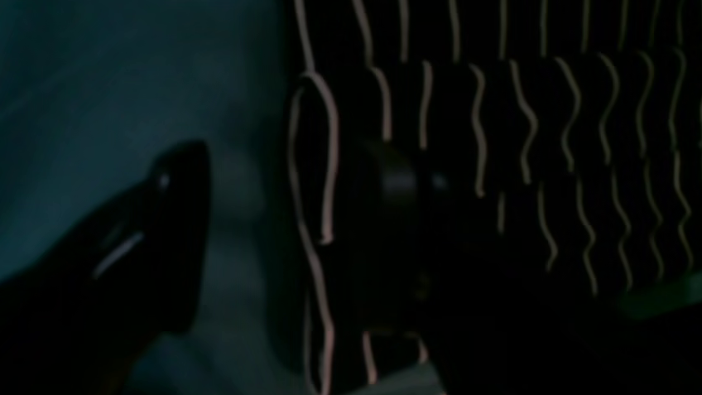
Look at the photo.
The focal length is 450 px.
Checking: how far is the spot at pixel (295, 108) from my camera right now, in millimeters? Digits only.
167
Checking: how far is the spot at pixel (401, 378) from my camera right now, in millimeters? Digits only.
208
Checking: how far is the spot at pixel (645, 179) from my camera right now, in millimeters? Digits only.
267
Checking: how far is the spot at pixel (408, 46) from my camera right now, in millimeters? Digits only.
185
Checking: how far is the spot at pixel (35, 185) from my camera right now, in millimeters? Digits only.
132
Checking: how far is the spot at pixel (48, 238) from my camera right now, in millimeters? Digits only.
135
